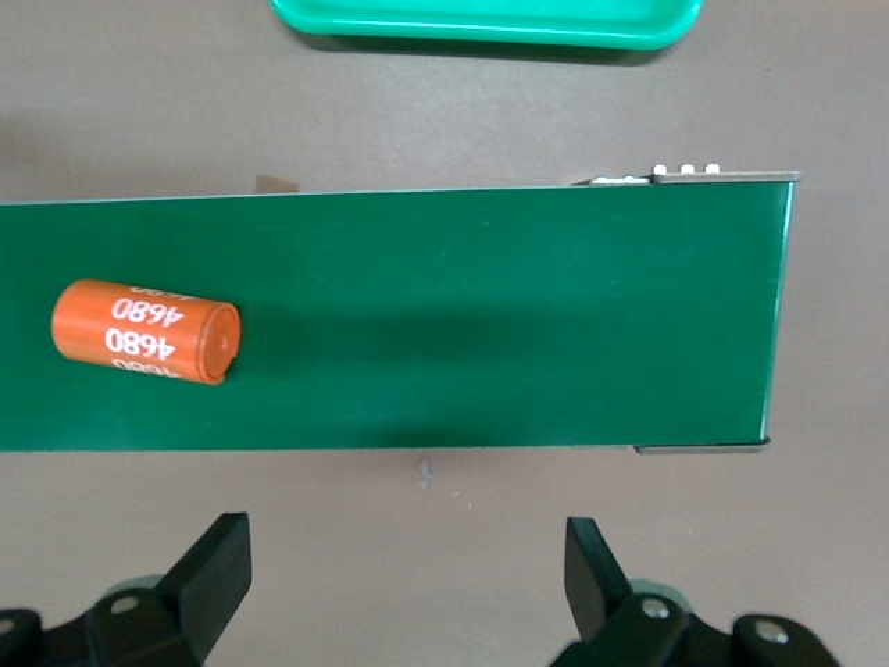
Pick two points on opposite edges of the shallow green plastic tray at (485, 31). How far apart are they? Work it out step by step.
True span ≈ 23.6 cm
Edges: (288, 25), (692, 25)
Span in pixels = 692 - 288 = 404 px
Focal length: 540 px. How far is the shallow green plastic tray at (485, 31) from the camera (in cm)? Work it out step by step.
Distance from the camera = focal length · true span / span in pixels = 540 · 23.6 / 404 = 31.5 cm
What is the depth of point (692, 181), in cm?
28.4
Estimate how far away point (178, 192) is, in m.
0.362
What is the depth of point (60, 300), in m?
0.274
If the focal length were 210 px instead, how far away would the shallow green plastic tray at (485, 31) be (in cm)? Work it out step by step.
Distance from the camera = focal length · true span / span in pixels = 210 · 23.6 / 404 = 12.3 cm
